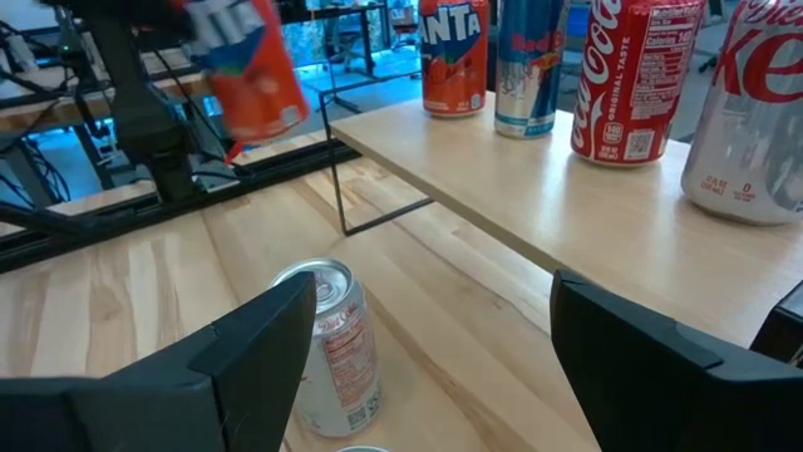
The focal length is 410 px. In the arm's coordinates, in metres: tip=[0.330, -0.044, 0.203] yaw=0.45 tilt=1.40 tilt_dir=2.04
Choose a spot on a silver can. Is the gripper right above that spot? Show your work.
Silver can: pixel (329, 364)
Going straight down, the gripper lands: below the picture
Gap right in the picture ≈ -0.068 m
Gap up in the picture ≈ 0.086 m
Picture right, in the arm's axes = (cos(yaw), sin(yaw)) = (cos(0.45), sin(0.45)) = (0.900, 0.435)
Picture up, in the arm's axes = (-sin(yaw), cos(yaw)) = (-0.435, 0.900)
Move = gap right · picture right + gap up · picture up = -0.068 · (0.900, 0.435) + 0.086 · (-0.435, 0.900) = (-0.099, 0.048) m
Goal = tip + move = (0.330, -0.044) + (-0.099, 0.048) = (0.231, 0.004) m
Distance to move = √((-0.099)² + 0.048²) = 0.110 m
Lined up (within 0.02 m)? 0.110 ≥ 0.02, so no
